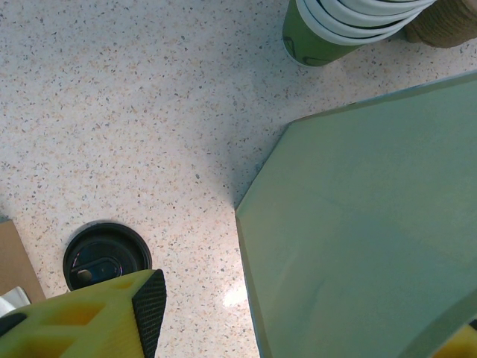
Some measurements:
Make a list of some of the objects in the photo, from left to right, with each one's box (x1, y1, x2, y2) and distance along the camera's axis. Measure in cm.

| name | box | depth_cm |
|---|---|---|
| brown cardboard box | [0, 220, 45, 303] | 28.1 |
| black plastic cup lid | [63, 222, 152, 291] | 29.2 |
| green paper cup | [282, 0, 361, 66] | 24.1 |
| brown twine spool | [405, 0, 477, 48] | 23.5 |

